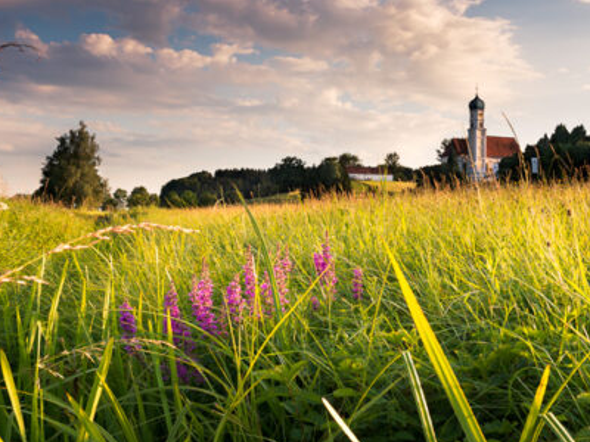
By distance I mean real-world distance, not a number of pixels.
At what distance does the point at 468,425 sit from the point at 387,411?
0.96 meters

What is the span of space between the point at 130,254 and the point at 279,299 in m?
5.68

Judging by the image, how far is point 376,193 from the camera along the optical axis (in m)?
7.60

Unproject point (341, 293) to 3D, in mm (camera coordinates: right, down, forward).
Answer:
(350, 527, 3357)

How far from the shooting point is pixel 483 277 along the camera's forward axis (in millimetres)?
2942

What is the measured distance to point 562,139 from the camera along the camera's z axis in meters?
53.8

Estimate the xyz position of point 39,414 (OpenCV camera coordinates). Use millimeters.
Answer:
(-729, 567, 1503)

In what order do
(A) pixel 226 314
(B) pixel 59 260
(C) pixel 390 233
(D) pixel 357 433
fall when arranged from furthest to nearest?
(B) pixel 59 260
(C) pixel 390 233
(A) pixel 226 314
(D) pixel 357 433

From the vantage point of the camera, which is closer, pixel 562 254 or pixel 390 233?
pixel 562 254

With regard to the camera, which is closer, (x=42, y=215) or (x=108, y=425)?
(x=108, y=425)

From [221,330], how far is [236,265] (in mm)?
1796

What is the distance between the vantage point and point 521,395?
1.73 meters

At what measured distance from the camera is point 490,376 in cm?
192

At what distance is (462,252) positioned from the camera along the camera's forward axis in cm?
372

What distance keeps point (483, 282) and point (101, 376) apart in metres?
2.33

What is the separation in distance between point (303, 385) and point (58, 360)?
4.17 feet

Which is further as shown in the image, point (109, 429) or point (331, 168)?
point (331, 168)

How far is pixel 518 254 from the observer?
9.68 feet

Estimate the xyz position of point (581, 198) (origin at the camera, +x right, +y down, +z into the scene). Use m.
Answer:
(3.42, -0.27, 5.12)

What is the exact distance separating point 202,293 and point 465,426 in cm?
170

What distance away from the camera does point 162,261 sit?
437 centimetres

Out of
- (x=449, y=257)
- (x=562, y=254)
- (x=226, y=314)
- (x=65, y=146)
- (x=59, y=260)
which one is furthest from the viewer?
(x=65, y=146)

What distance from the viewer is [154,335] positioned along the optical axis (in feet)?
6.91
